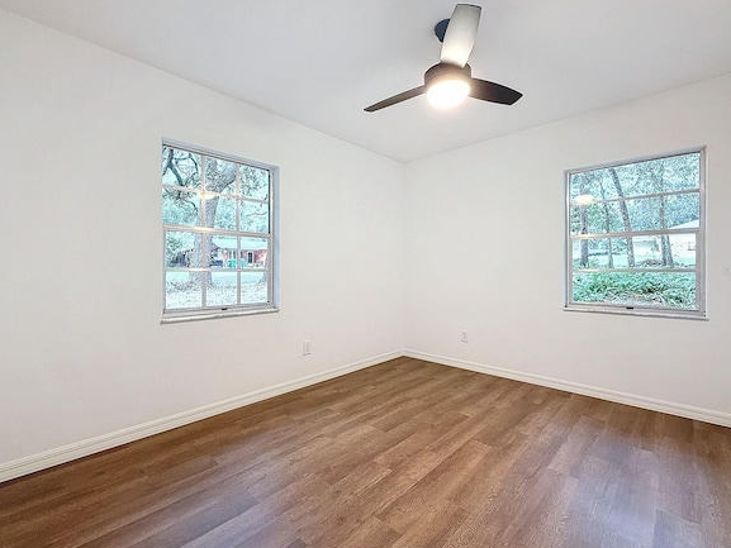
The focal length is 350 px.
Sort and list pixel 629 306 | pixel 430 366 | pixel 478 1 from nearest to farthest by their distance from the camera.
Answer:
pixel 478 1 → pixel 629 306 → pixel 430 366

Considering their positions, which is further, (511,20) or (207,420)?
(207,420)

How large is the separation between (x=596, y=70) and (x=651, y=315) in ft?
6.56

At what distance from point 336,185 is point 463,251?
1651 millimetres

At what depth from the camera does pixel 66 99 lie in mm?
2105

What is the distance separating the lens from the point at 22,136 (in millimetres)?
1966

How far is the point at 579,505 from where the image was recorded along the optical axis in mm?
1716

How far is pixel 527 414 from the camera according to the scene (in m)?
2.79

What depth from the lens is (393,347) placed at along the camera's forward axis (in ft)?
14.8

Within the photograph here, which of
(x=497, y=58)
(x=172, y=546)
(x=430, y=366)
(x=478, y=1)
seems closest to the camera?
(x=172, y=546)

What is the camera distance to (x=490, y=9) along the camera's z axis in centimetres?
189

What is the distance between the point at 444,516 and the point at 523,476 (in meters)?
0.61

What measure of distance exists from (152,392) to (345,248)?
7.26 feet

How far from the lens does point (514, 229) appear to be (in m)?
3.65

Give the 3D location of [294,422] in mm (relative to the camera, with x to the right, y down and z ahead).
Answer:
(-542, 1133, 2655)

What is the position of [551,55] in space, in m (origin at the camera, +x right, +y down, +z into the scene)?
(1.25, -1.47, 2.30)

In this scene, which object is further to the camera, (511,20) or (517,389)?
(517,389)

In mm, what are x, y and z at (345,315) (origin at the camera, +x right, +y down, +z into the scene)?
(-226, 466, 3870)

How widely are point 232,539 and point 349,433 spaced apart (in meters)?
1.07

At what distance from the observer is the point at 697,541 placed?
4.90 ft

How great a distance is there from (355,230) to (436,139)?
1354 mm

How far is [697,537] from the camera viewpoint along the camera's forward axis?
1.51m
